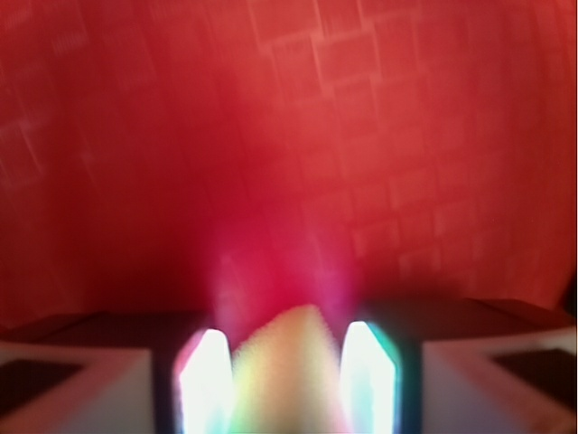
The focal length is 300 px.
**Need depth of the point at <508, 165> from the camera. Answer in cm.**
6.1 cm.

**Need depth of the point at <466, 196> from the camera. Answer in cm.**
6.2 cm.

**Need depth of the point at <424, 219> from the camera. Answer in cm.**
6.3 cm.

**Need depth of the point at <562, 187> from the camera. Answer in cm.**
6.2 cm.

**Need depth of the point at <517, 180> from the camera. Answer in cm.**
6.2 cm.

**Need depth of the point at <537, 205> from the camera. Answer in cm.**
6.3 cm.

